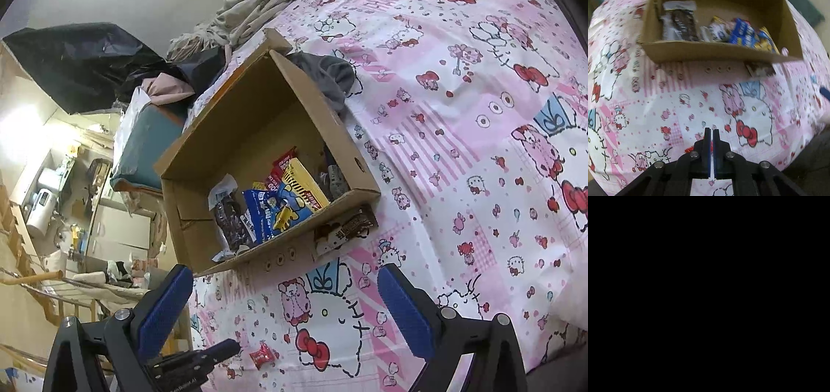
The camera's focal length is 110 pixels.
the spot at pixel <726, 107> → the candy located at <742, 32> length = 0.14 metres.
nearer the camera, the spot at pixel <738, 79> or the candy located at <742, 32> = The candy located at <742, 32>.
relative depth the spot at pixel <769, 97> wrt the spot at pixel <726, 107> = 0.03 metres.
the spot at pixel <730, 92> z-depth = 0.20 metres.
Euclidean distance the spot at pixel <679, 82> to the spot at pixel <730, 92> = 0.09 metres.
camera-to-spot at pixel <689, 116> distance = 0.17 metres.
estimated depth of the spot at pixel <728, 186> = 0.15 metres.
